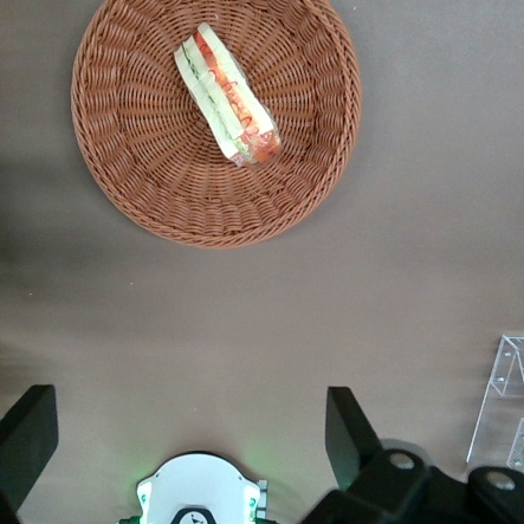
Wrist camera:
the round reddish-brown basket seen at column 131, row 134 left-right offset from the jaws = 10 cm left
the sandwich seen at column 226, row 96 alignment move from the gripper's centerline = 1 cm right, 14 cm up
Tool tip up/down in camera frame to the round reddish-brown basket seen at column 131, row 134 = up
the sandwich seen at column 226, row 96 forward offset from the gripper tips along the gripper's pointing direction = 28 cm
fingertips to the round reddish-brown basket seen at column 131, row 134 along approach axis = 38 cm
